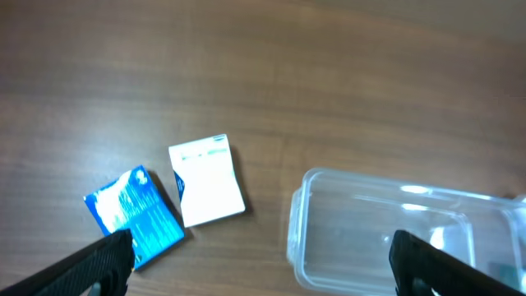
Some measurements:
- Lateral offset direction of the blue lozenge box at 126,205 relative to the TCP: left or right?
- left
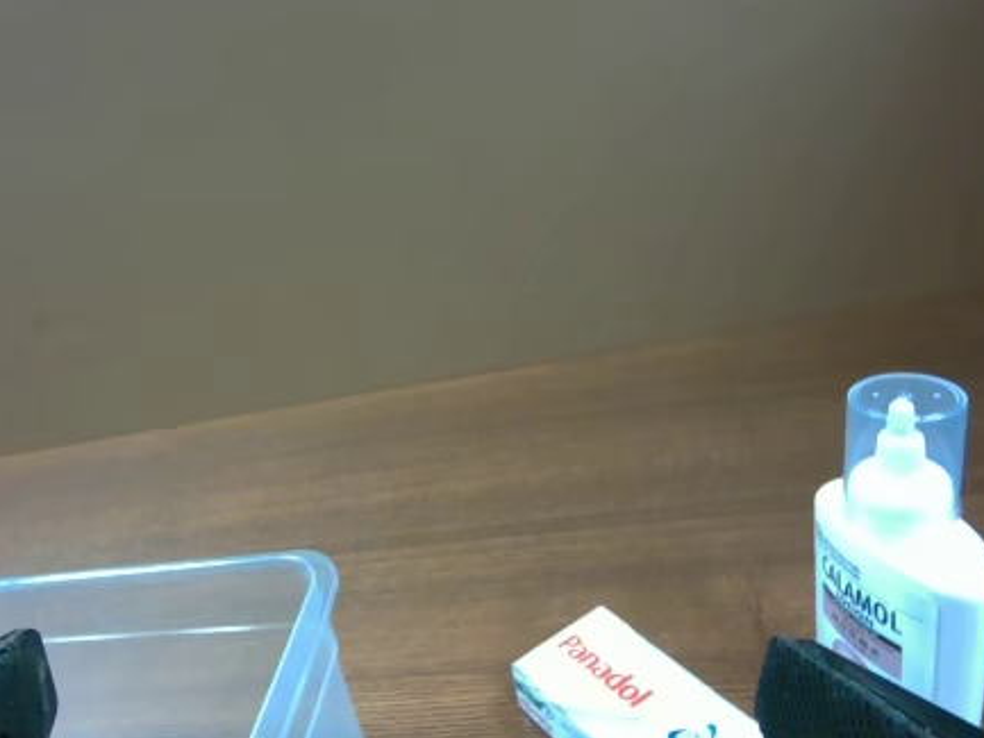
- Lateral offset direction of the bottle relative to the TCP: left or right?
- right
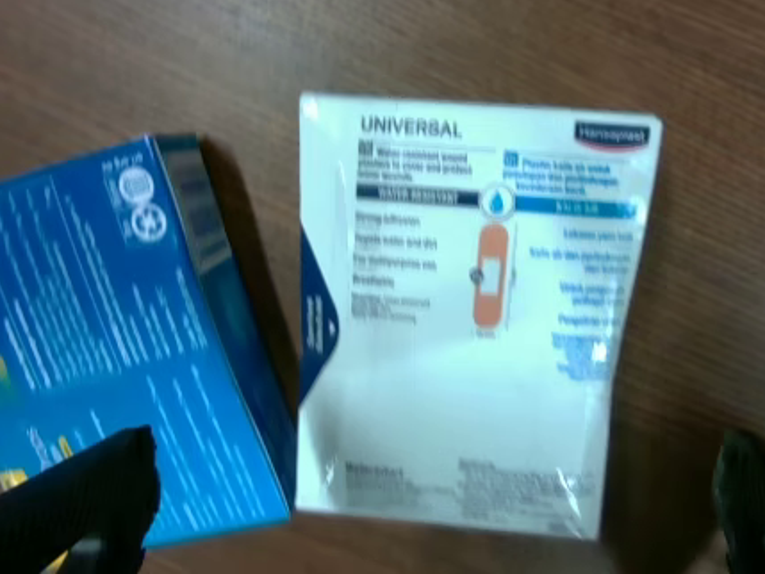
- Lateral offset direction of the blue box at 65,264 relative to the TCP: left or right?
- left
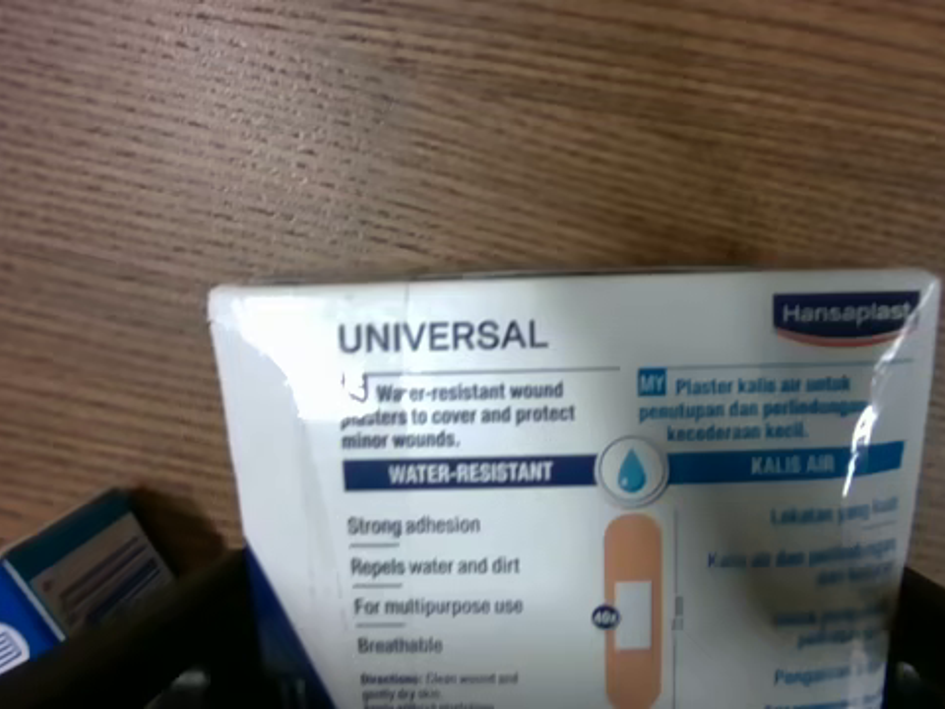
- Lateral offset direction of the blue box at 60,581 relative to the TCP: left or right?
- left
